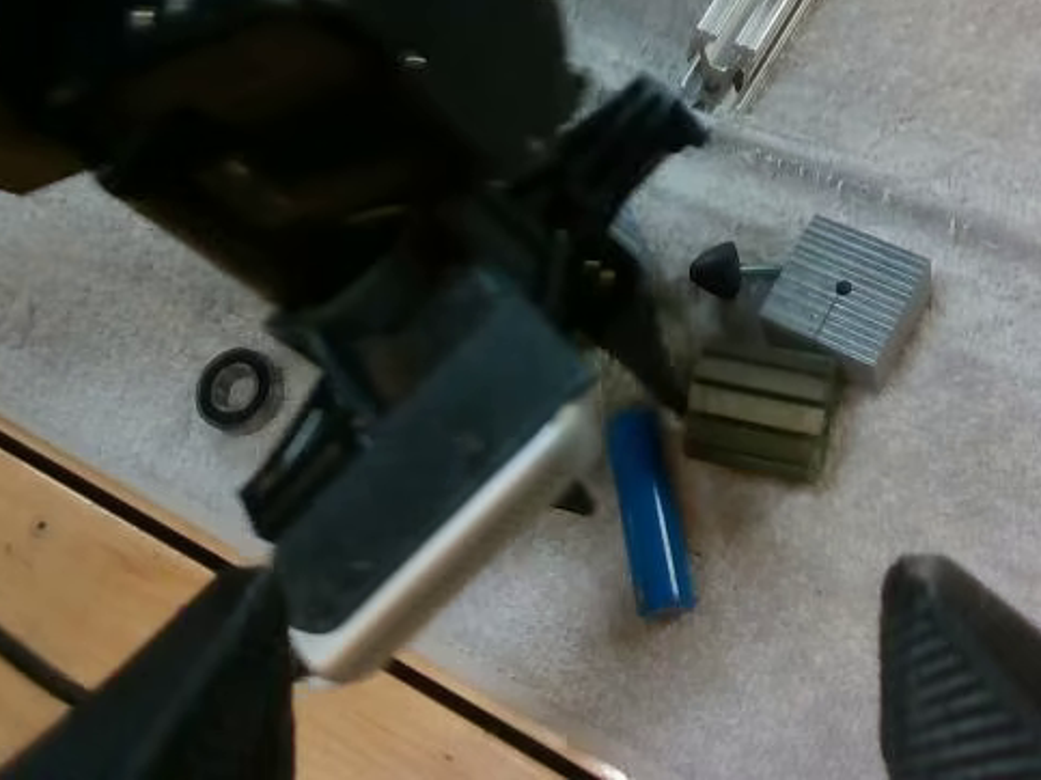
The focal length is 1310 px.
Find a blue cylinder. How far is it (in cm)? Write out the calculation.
Pixel: (654, 531)
Edges: (631, 410), (668, 614)
Size in pixels = √((668 - 631)² + (614 - 410)²) = 207 px
True size ≈ 6.5 cm
Distance from the camera = focal length × true size / size in pixels = 1310 × 6.5 / 207 = 41.1 cm
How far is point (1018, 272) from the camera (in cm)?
42.4
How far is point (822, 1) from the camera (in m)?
0.479
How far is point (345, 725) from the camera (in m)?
0.425
